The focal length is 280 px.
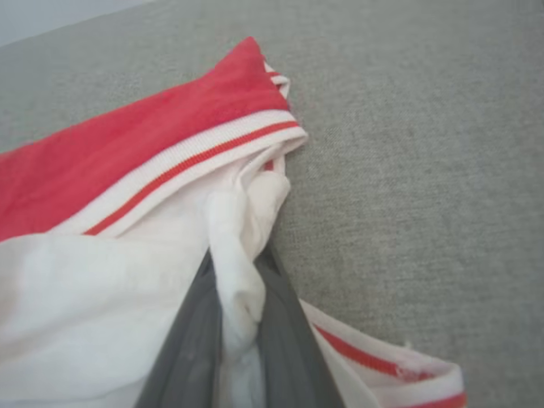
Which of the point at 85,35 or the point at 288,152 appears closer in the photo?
the point at 288,152

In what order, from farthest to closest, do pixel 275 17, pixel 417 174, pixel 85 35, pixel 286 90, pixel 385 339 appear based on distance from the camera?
pixel 85 35 > pixel 275 17 > pixel 286 90 > pixel 417 174 > pixel 385 339

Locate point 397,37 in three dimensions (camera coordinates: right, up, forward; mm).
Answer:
(66, 88, 156)

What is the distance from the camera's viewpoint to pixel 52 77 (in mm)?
185

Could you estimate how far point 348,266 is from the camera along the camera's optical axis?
91 mm

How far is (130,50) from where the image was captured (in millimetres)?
191

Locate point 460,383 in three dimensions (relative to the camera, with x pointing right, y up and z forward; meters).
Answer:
(0.050, -0.047, 0.071)

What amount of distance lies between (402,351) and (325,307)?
0.024m

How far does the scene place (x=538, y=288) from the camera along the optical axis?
0.269 ft

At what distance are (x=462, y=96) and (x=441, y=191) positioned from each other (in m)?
0.053

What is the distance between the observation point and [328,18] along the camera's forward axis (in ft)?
0.581

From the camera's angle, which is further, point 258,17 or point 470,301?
point 258,17

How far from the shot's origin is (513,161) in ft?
0.345

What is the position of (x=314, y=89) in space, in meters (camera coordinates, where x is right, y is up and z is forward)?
(0.020, 0.054, 0.138)

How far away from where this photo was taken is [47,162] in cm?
11.8

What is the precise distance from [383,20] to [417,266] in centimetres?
14.8

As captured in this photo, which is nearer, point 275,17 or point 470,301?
point 470,301

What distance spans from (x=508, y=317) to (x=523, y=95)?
0.096 meters

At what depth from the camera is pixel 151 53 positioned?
0.183m

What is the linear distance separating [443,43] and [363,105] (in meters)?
0.062

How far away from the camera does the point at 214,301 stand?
0.068m

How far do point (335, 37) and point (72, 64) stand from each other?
0.179 meters

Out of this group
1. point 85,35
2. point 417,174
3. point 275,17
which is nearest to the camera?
point 417,174
